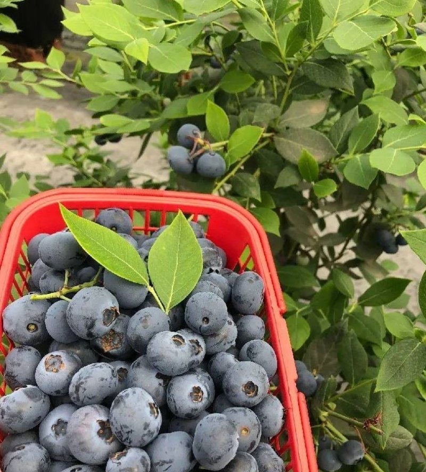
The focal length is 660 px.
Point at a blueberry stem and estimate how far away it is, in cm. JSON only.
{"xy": [68, 289], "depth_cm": 23.8}
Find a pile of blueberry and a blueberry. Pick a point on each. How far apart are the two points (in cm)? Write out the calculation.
Pile of blueberry: at (194, 154), depth ~ 30.2 cm
Blueberry: at (135, 417), depth ~ 20.7 cm
Difference across the image ~ 9.5 cm
Depth difference = 30.2 - 20.7 = 9.5 cm
Total distance = sqrt(difference across the image**2 + depth difference**2) = sqrt(9.5**2 + 9.5**2) = 13.4 cm
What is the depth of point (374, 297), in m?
0.34
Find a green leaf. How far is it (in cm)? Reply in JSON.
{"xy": [175, 262], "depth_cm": 23.5}
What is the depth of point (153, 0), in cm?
27.9
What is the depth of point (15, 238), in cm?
26.0
